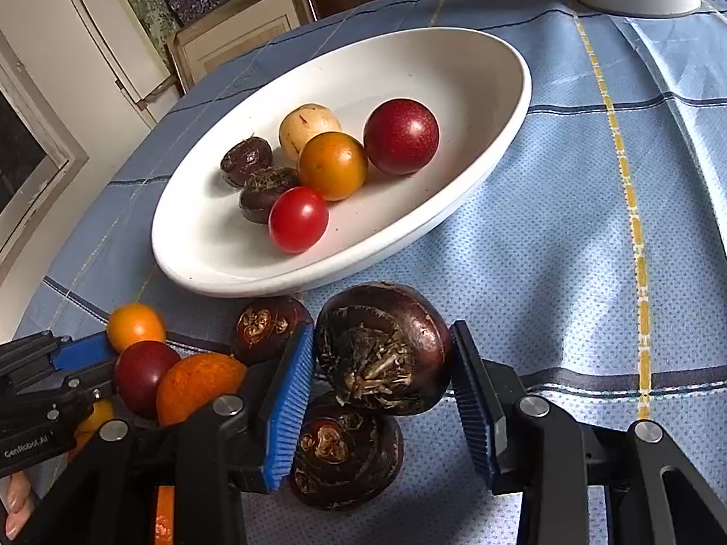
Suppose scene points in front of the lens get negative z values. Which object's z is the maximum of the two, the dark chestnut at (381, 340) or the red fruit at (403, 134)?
the dark chestnut
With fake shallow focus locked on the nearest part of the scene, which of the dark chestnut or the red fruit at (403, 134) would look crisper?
the dark chestnut
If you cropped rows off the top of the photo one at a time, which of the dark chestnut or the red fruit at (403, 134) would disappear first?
the red fruit
